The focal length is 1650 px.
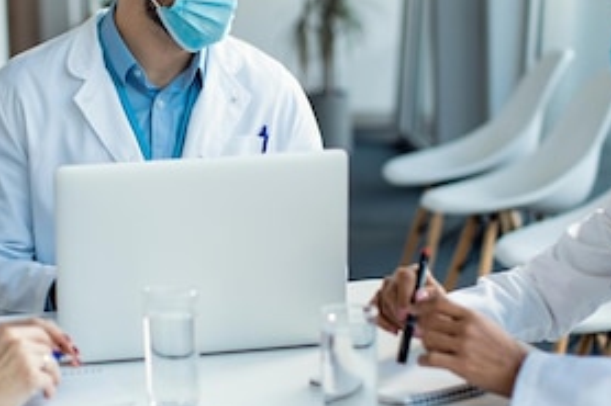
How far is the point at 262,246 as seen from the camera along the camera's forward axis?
7.41 ft

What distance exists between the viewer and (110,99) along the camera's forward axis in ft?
9.78

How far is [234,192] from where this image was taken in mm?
2225

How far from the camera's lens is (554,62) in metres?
5.75

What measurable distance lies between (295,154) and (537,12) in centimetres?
495

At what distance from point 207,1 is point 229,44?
0.20 metres

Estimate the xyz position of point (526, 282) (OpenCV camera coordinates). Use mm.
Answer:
(331, 119, 2495)

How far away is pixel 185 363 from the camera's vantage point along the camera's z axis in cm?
206

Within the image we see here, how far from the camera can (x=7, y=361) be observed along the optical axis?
6.55ft

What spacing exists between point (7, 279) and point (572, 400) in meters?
1.15

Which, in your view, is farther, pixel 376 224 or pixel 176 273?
pixel 376 224

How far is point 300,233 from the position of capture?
2263 mm

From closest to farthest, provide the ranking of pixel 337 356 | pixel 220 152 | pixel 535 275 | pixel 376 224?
pixel 337 356, pixel 535 275, pixel 220 152, pixel 376 224

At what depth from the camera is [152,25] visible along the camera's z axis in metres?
3.01

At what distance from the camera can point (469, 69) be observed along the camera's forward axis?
7815 millimetres

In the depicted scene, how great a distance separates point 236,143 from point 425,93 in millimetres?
5994

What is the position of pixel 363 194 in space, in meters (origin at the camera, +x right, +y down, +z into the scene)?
(0.27, -0.04, 7.74)

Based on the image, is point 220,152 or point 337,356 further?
point 220,152

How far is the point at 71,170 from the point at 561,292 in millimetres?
789

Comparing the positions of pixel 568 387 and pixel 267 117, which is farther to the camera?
pixel 267 117

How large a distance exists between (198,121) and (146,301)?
0.90 meters

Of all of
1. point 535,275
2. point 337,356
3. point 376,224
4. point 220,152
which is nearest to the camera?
point 337,356

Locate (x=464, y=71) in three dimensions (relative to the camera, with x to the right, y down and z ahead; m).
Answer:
(0.75, -0.62, 7.83)
